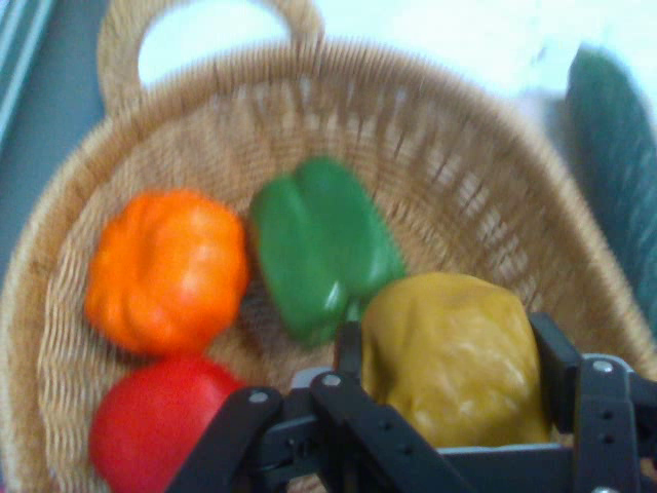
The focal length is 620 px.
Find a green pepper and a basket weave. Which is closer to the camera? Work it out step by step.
Green pepper: pixel (326, 252), depth ~ 27.5 cm
Basket weave: pixel (477, 199), depth ~ 31.9 cm
Compare the depths: 27.5 < 31.9
Closer: green pepper
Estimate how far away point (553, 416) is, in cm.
15.3
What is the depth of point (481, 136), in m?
0.302
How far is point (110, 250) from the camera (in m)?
0.293
